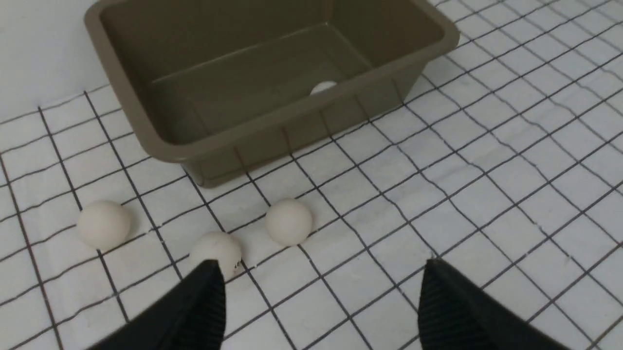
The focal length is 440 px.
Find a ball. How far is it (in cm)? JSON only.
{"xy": [288, 215], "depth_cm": 36.3}
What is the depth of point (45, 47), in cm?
43.4
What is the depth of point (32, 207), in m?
0.399
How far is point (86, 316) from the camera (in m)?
0.343
